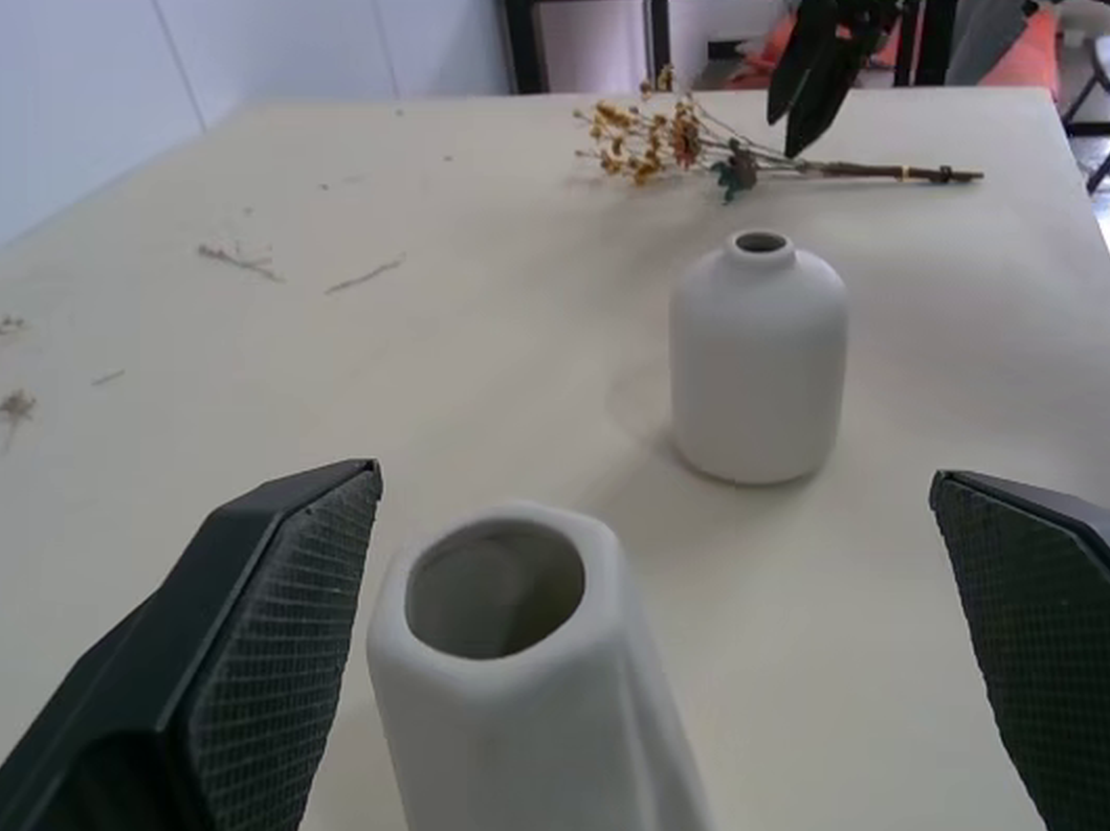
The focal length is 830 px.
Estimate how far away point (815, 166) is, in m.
0.556
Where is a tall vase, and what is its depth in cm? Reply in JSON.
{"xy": [537, 750], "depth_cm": 13.1}
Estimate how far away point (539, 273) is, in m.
0.481
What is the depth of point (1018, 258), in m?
0.459
